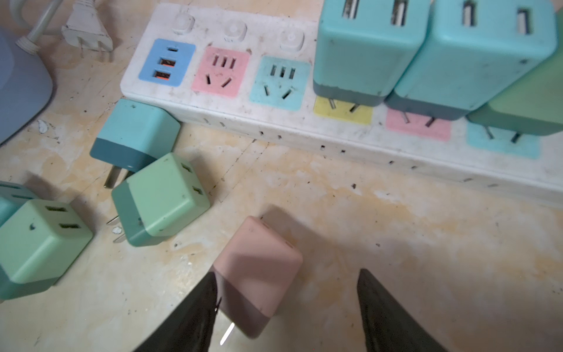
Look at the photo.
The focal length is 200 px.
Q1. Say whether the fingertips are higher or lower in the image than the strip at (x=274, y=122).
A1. lower

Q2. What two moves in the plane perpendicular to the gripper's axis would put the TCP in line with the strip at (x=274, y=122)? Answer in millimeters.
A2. 6mm left / 59mm up

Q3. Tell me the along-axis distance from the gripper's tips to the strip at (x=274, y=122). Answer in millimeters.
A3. 61mm

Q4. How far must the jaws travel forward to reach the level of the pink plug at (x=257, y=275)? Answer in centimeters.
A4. 0.6cm

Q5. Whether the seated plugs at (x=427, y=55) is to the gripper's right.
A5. yes

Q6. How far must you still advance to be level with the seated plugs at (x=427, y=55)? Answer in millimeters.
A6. 32mm

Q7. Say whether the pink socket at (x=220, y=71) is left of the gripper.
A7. yes

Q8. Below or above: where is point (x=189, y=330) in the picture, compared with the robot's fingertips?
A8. below

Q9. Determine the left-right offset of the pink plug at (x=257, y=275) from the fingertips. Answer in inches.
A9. 0.6in left

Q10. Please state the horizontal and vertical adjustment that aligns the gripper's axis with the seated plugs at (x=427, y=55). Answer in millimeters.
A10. 59mm right / 92mm up

